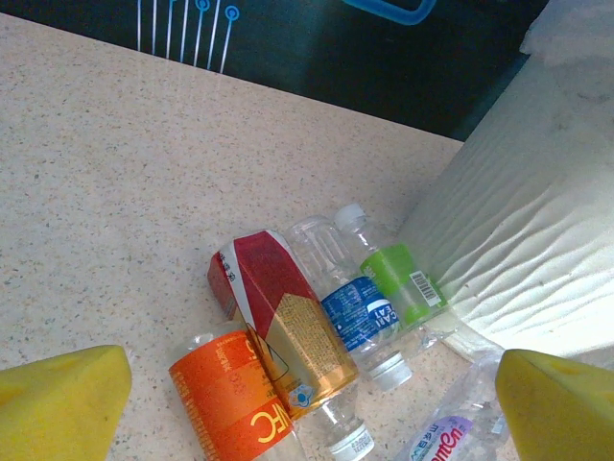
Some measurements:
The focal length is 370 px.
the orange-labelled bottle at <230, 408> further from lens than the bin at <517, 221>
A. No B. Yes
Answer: A
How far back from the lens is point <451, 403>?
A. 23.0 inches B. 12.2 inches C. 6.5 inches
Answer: B
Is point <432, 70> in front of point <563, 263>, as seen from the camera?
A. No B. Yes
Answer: A
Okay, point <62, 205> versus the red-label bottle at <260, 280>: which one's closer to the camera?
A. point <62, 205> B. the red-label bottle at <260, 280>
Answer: B
